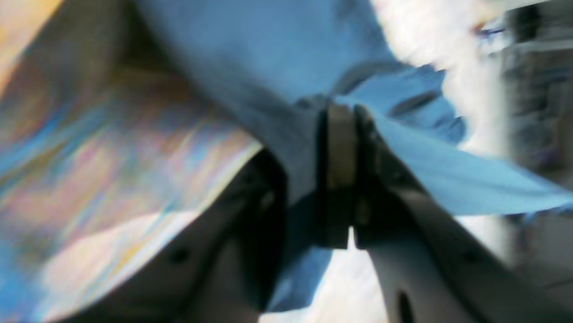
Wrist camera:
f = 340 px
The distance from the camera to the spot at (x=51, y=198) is 0.202m.
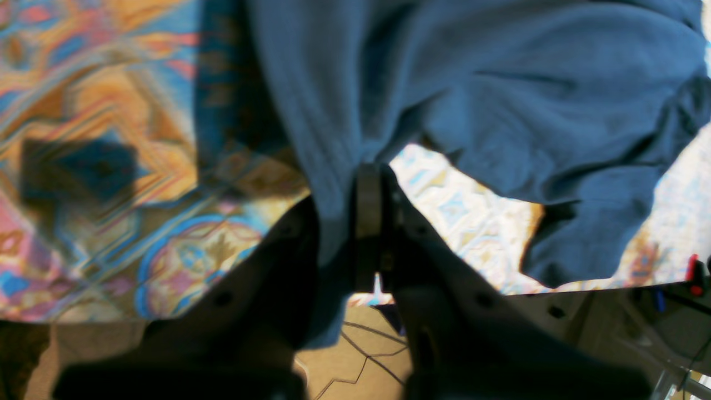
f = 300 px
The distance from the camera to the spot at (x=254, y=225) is 0.194m.
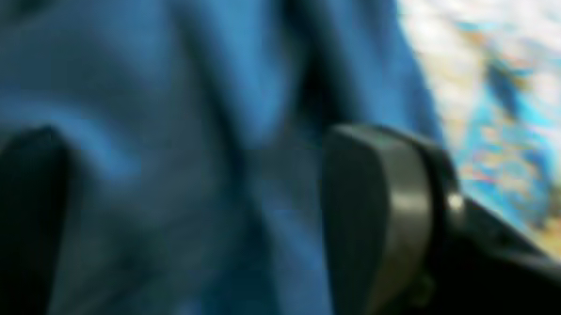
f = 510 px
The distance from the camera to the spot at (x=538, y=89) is 0.393m.
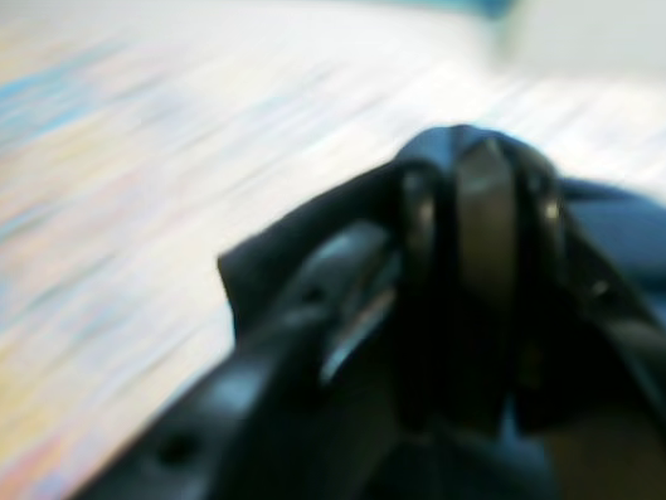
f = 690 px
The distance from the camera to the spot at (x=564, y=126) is 0.760m.
